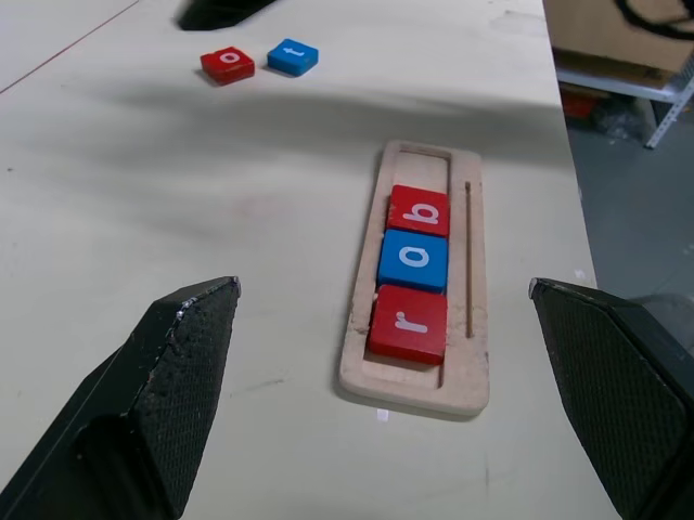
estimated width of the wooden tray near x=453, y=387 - 2.4 inches
